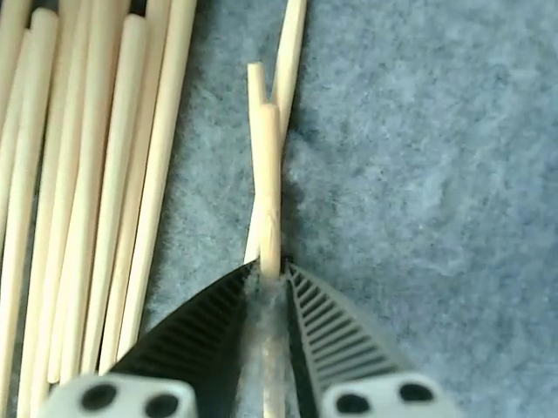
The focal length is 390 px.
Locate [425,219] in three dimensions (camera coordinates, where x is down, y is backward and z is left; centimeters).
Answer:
(0.3, -11.4, -4.3)

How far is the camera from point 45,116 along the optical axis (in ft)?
0.36

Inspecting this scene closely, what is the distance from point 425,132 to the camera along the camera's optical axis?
4.12 inches

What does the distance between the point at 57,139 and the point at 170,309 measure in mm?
65

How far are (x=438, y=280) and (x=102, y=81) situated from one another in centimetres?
11.1

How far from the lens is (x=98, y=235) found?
4.79 inches

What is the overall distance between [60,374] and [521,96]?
17.6cm

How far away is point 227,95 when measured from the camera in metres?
0.10

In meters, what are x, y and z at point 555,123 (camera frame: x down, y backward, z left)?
(-0.022, -0.100, -0.071)

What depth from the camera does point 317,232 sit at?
11.9cm

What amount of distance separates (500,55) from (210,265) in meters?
0.10

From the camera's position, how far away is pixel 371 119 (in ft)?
0.34

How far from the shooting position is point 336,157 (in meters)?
0.11

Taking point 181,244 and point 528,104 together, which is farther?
point 181,244

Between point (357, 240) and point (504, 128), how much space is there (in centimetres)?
4.9

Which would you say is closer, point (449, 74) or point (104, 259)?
point (449, 74)

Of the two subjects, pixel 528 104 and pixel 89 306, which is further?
pixel 89 306

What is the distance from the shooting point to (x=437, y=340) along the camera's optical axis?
0.13 metres

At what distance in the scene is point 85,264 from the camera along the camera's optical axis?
12.5 centimetres

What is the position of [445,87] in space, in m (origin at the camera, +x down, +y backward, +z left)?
(-0.031, -0.100, -0.042)
